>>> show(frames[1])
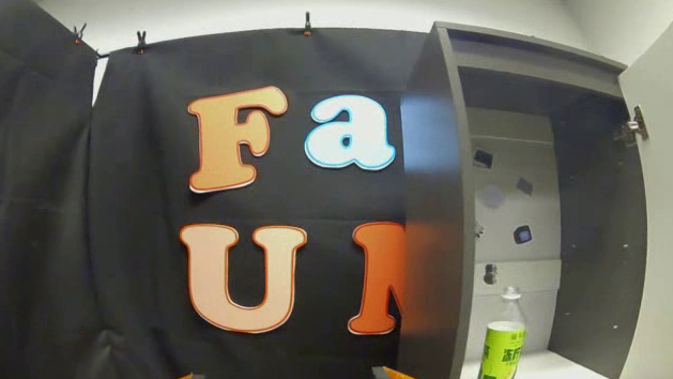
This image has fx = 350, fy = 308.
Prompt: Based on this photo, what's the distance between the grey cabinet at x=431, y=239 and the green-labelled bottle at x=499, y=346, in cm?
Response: 21.7

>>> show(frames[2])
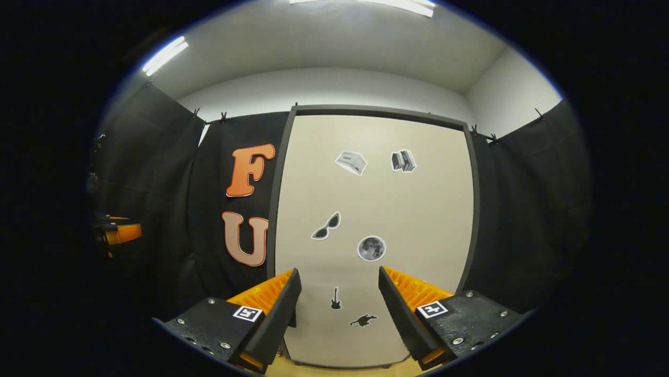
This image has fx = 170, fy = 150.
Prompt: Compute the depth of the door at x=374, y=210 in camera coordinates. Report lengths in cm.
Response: 26.2

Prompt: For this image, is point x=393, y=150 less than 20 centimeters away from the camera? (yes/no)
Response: no

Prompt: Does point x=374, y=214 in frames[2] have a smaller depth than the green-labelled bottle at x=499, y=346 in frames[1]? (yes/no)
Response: yes

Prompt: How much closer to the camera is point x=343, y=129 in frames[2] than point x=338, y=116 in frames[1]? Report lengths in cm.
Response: 59.9

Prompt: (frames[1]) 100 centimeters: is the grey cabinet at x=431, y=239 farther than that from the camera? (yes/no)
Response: no

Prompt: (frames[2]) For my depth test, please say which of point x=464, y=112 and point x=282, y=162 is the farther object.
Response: point x=464, y=112

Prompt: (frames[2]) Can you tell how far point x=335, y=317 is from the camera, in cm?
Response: 23.4

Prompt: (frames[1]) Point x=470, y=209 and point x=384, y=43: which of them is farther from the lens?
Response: point x=384, y=43

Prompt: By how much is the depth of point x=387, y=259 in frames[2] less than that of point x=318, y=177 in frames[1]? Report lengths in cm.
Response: 60.3

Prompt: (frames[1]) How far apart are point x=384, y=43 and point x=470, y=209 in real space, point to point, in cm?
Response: 81.1

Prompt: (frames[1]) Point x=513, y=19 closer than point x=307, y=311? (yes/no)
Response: no

